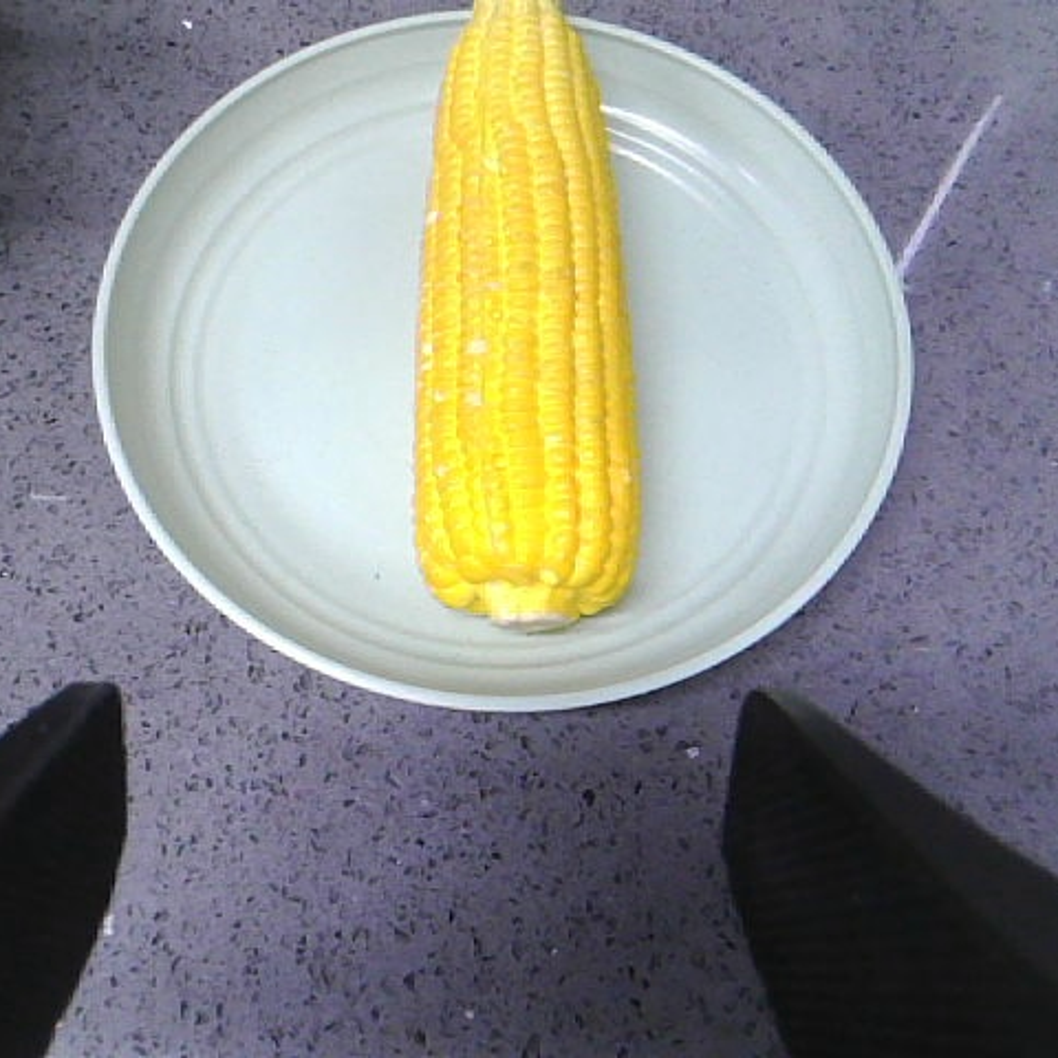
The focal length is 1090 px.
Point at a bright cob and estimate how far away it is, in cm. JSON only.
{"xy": [523, 413], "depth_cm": 22.9}
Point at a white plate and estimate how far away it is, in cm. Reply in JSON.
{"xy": [254, 314], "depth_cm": 28.6}
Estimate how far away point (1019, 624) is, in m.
0.262
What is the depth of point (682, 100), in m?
0.303
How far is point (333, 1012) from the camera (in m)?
0.226
